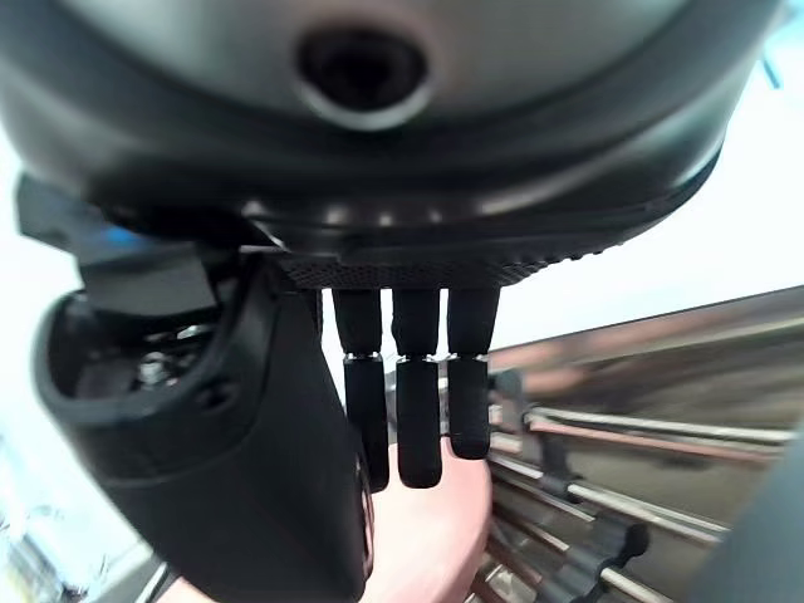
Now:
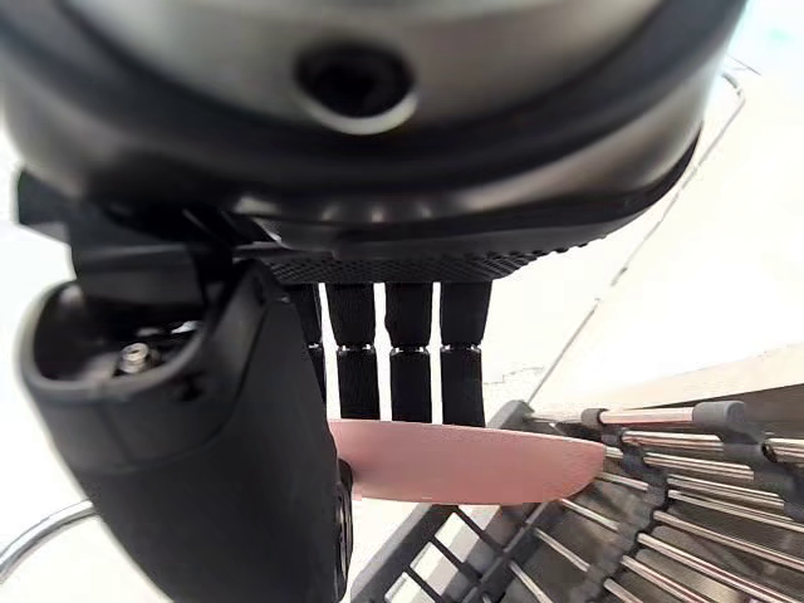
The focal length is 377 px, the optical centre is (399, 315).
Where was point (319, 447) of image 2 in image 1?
on the gripper
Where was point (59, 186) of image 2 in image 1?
moved
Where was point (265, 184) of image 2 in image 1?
on the gripper
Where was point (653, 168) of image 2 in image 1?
moved
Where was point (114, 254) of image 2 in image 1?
moved
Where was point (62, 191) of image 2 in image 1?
moved
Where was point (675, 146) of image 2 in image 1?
moved
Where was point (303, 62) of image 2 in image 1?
on the gripper
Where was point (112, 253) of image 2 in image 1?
moved
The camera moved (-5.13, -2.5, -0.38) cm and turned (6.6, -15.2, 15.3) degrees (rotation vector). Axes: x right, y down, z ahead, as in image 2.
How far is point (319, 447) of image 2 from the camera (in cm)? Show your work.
Match in image 1: it moves with the camera, so can't triangulate
Depth ≈ 7.5 cm
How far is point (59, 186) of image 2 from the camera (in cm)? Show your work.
Match in image 1: it moved, so can't triangulate
Depth ≈ 5.1 cm
